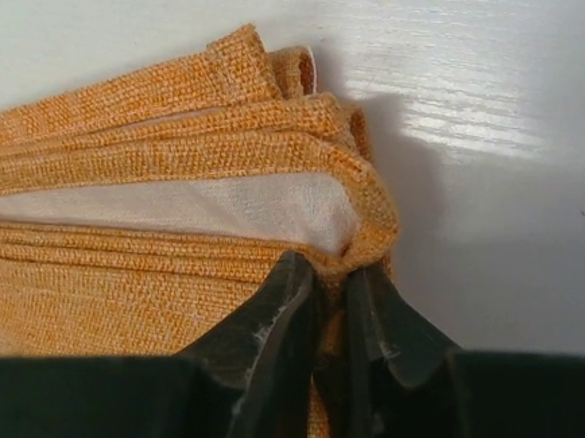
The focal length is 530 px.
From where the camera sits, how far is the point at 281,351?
0.08 meters

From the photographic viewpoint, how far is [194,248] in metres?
0.17

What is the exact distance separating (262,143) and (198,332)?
0.216 feet

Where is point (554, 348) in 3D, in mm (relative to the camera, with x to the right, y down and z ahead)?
(76, 37, 147)

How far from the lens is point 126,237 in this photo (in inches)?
7.01

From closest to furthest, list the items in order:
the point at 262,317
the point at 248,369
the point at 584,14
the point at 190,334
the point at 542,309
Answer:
the point at 248,369, the point at 262,317, the point at 584,14, the point at 542,309, the point at 190,334

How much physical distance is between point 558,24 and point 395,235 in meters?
0.07

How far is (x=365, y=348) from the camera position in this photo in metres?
0.08

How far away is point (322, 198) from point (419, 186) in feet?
0.11

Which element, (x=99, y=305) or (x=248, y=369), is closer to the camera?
(x=248, y=369)

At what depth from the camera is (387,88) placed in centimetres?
15.0

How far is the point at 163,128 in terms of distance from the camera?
16.1cm

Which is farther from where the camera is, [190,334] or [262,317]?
[190,334]

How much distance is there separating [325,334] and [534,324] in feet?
0.22

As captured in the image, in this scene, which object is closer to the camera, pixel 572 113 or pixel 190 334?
pixel 572 113

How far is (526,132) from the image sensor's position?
0.14 m

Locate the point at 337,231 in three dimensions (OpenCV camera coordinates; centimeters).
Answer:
(1.2, 0.3, 14.0)

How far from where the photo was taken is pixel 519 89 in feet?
0.45

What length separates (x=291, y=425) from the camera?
3.45 inches

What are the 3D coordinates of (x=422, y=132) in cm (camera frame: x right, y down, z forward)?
(3.8, -2.5, 14.9)

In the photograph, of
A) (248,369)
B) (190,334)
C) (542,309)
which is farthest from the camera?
(190,334)

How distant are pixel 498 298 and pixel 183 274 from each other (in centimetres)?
9.6

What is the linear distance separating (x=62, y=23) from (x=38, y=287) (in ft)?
0.31
